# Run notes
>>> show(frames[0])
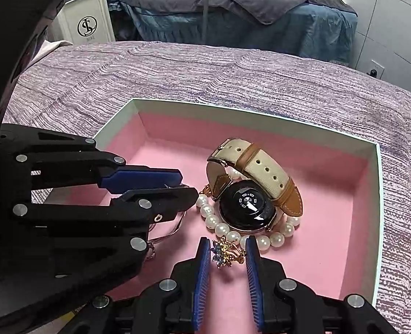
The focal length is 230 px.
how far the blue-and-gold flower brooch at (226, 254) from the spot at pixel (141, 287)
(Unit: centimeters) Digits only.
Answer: 6.1
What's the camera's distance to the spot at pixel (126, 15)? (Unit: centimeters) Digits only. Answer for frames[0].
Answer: 133.0
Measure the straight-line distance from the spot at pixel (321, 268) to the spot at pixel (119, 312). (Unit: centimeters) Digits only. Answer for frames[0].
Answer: 11.5
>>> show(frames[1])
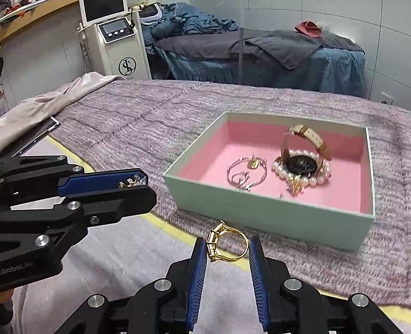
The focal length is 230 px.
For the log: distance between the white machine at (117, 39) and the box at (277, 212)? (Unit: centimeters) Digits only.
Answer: 151.2
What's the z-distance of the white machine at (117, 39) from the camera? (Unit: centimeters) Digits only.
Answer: 121.3
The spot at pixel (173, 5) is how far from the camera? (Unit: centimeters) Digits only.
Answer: 158.9
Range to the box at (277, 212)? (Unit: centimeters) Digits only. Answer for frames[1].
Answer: 17.0
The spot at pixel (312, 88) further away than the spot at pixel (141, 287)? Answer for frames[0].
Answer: Yes
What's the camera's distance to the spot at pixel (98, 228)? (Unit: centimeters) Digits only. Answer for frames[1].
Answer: 24.3
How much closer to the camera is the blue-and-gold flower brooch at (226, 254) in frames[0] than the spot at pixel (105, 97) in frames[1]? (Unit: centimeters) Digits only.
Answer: 49.9
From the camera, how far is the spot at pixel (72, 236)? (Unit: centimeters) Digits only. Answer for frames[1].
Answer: 8.3
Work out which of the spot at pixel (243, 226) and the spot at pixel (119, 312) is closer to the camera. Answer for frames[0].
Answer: spot at pixel (119, 312)
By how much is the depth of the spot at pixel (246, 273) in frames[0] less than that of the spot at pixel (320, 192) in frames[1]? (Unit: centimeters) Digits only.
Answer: 9.5
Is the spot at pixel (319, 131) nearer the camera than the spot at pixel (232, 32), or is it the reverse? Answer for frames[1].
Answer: spot at pixel (319, 131)
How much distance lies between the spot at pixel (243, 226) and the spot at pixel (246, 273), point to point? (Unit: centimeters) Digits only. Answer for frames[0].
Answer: 3.0
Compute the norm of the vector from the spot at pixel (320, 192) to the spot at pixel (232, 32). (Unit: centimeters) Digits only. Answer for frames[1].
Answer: 163.2
